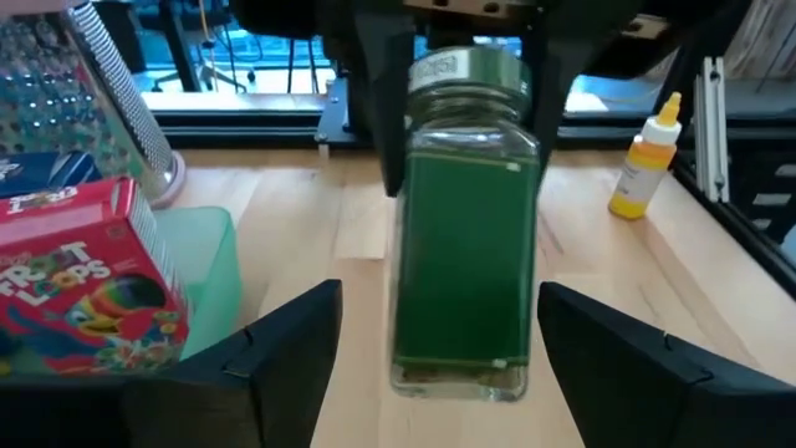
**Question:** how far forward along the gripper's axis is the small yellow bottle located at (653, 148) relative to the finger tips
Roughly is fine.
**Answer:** 26 cm

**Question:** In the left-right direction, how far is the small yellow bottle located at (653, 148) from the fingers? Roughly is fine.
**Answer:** right: 21 cm

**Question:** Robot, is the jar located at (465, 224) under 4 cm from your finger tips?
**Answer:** yes

